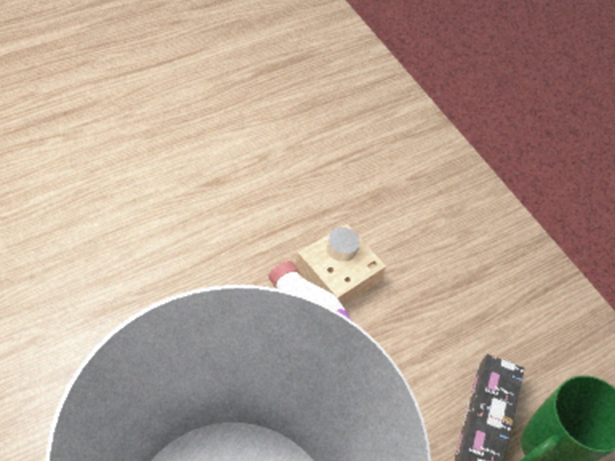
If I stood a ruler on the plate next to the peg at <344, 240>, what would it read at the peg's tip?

about 1.7 cm

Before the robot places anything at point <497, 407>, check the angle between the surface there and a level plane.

about 0°

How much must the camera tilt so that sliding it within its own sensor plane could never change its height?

about 36°

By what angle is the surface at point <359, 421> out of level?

about 83°

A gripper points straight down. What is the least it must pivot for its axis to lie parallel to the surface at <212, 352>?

about 7°

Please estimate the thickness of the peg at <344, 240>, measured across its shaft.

about 3.3 cm

